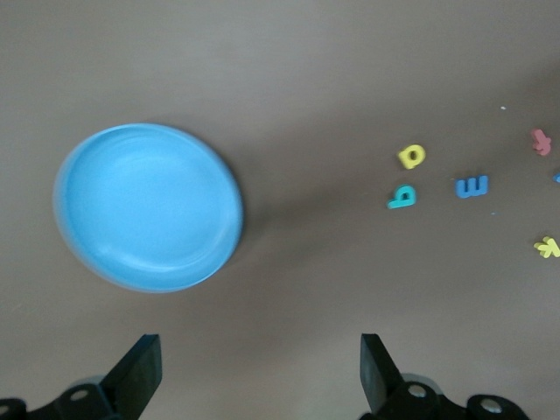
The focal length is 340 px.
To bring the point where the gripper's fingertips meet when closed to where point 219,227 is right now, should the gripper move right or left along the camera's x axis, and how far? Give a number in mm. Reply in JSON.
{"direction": "left", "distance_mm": 65}

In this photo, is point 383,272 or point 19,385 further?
point 19,385

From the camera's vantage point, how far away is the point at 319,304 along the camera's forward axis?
456 mm

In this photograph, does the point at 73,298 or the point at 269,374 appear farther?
the point at 269,374

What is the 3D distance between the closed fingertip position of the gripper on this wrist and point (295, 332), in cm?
32.3

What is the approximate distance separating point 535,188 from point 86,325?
605mm

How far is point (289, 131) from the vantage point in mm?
379

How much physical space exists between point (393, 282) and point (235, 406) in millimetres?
301

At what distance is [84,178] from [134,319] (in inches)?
7.78

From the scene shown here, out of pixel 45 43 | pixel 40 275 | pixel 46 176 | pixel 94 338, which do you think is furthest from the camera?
pixel 94 338

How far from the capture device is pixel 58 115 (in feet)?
1.183

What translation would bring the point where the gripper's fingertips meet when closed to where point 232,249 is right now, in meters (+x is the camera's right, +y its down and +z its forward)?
(-0.048, -0.020, 0.232)

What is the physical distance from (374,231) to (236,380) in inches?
11.55

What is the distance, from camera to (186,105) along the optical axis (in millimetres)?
365

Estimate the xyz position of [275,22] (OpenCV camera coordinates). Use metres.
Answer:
(-0.008, -0.194, 0.342)

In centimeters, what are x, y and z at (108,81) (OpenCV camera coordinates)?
(-18.3, -13.8, 35.3)

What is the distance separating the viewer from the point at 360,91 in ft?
1.209

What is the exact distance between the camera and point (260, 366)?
48.5cm

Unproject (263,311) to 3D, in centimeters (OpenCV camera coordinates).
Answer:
(-2.5, 13.2, 45.5)

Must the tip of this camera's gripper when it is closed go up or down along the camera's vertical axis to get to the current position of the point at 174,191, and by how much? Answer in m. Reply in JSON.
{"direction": "up", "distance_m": 0.088}

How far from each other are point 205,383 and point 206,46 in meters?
0.445

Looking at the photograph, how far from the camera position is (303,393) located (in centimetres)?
50.6

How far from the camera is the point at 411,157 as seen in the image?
1.291 ft

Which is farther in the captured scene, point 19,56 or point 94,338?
point 94,338

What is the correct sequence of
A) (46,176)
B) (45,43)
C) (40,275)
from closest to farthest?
(45,43)
(46,176)
(40,275)

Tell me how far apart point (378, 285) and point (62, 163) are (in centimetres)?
41.1

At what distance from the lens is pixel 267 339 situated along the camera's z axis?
0.470m
